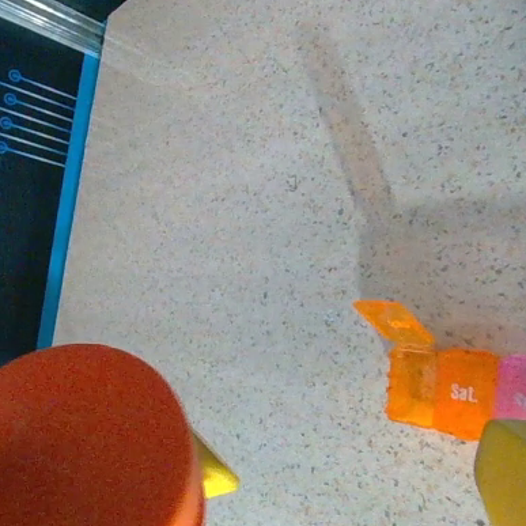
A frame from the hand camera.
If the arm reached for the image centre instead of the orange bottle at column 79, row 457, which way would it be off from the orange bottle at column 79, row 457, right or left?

right

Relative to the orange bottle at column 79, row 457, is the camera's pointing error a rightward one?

yes

